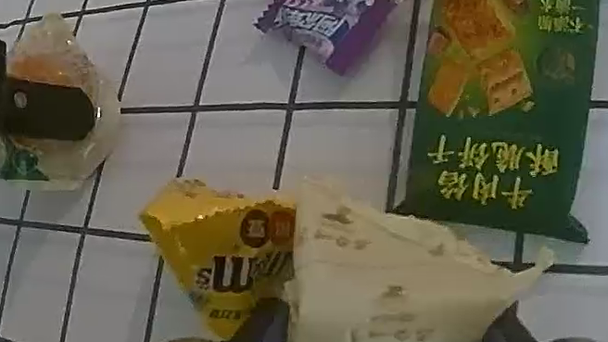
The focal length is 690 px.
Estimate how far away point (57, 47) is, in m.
0.226
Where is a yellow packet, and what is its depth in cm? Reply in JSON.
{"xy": [225, 247], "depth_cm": 17.3}
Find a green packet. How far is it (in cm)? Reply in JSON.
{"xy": [514, 21], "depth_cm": 18.2}
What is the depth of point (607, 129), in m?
0.186
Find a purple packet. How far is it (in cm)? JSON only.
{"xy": [334, 21], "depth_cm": 21.5}
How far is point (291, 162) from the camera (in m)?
0.215
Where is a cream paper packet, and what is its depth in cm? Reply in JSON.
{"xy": [396, 301], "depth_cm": 12.4}
